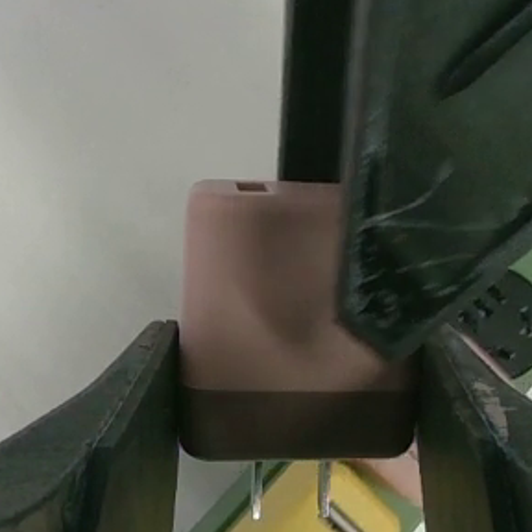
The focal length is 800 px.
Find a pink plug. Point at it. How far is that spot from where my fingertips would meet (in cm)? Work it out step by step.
Where the fingertips would meet: at (303, 339), depth ~ 14.9 cm
Pink plug: at (266, 322), depth ~ 12.8 cm
Ahead = object depth - fingertip depth = 12.8 - 14.9 = -2.1 cm
Right of the fingertips ~ -0.6 cm
Down from the fingertips ~ -0.5 cm
Distance = sqrt(ahead**2 + right**2 + down**2) = sqrt((-2.1)**2 + (-0.6)**2 + (-0.5)**2) = 2.2 cm
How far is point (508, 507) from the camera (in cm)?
7.8
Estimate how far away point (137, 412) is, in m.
0.101
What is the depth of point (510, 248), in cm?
10.3
